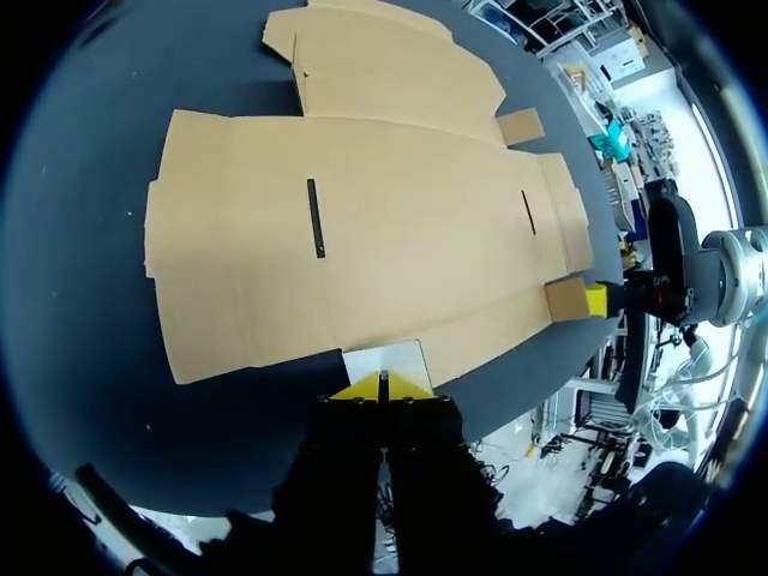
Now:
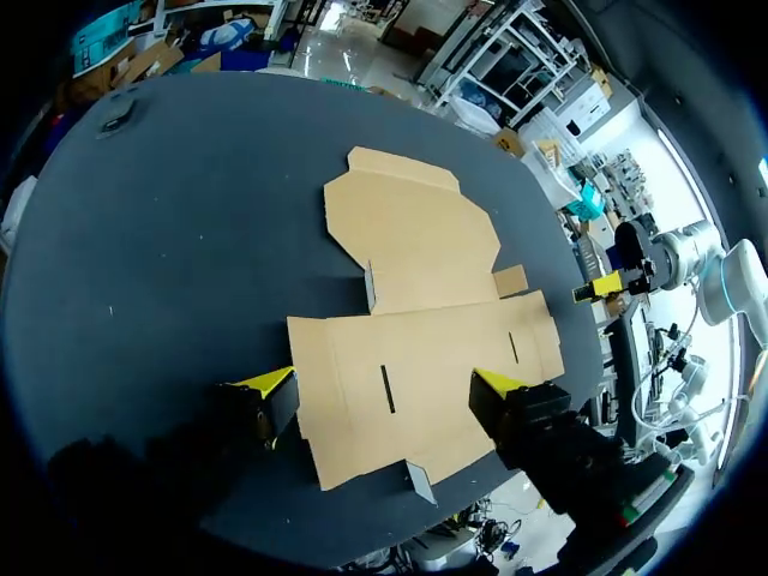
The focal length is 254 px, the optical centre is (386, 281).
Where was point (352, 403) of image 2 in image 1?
[244, 228]
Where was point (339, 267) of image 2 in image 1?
[275, 69]
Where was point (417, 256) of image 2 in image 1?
[390, 72]
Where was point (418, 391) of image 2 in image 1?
[367, 229]
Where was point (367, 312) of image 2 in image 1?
[299, 114]
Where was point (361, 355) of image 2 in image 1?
[276, 159]
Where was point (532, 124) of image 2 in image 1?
[558, 53]
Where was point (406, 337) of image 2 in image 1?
[356, 147]
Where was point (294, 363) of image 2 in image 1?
[165, 153]
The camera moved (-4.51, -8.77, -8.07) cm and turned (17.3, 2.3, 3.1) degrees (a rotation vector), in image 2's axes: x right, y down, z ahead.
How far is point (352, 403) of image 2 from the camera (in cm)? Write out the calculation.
Match in image 1: (244, 228)
Lens distortion: too large to triangulate
Estimated depth: about 18.6 cm
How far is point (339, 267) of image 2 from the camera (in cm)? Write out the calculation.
Match in image 1: (275, 69)
Lens distortion: too large to triangulate
Estimated depth: about 23.1 cm
